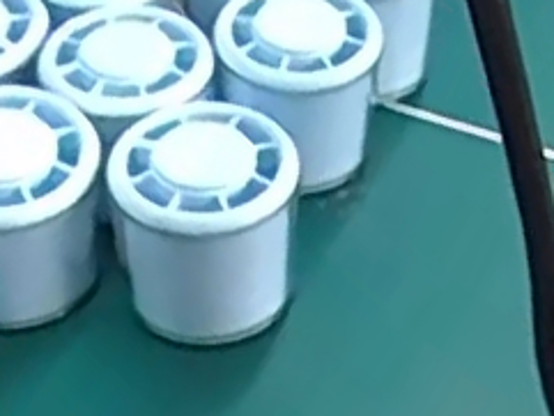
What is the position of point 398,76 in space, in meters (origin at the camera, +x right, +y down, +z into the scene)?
(0.048, -0.051, 0.501)

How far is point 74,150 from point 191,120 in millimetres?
37

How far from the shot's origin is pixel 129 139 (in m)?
0.407

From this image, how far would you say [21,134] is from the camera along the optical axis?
0.401m

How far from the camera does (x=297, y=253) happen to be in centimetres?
44.9

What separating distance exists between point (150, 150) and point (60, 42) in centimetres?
6.4

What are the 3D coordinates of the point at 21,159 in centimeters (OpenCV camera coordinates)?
(-7.6, -1.5, 39.3)

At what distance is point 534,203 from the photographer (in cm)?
23.7

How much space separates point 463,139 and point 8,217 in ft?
0.620

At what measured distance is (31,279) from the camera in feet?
1.330

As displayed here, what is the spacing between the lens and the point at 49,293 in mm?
410

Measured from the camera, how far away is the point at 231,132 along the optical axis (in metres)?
0.404

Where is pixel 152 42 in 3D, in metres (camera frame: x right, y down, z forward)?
(-0.042, -0.056, 0.439)

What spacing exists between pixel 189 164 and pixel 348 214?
8.9 cm

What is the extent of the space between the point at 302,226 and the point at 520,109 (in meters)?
0.244

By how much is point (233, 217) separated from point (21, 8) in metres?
0.128

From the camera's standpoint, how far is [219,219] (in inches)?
14.97

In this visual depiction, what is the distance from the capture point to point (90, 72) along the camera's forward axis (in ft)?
1.401
